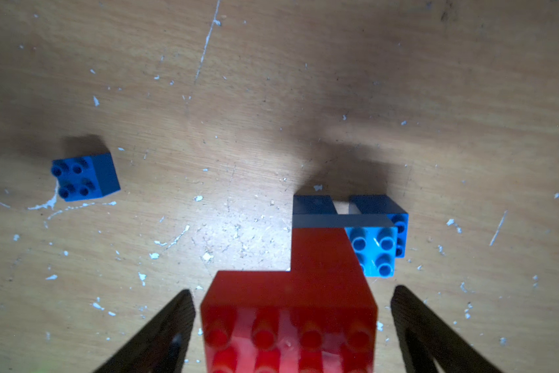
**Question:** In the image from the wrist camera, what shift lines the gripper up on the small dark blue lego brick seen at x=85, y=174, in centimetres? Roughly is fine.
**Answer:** Move 16 cm to the left and 1 cm up.

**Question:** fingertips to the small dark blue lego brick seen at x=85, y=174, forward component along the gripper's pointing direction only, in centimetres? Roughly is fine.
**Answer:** The small dark blue lego brick seen at x=85, y=174: 9 cm.

